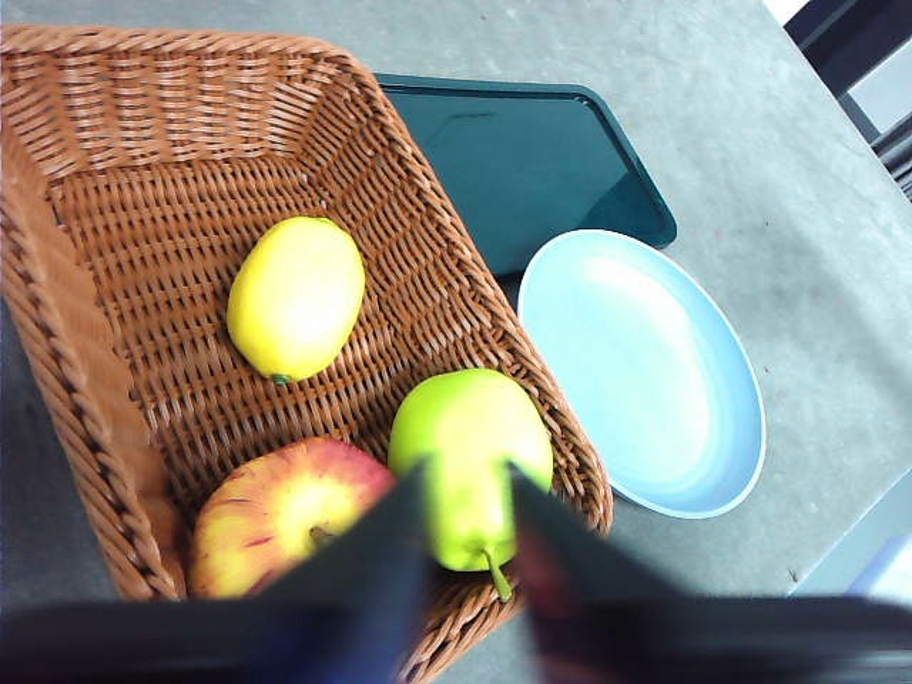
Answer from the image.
L/R of the wicker basket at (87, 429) w.r.t. gripper ... left
Tool tip up/down in camera frame to the red apple ... down
shift to point the jaws at the flat black tray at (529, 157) ... 0.046 m to the right, 0.032 m up
side shift to align with the lemon ... 0.072 m to the left
the red apple sideways correction ... 0.062 m to the left
the light blue plate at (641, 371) L-R distance from jaws ... 0.118 m to the right
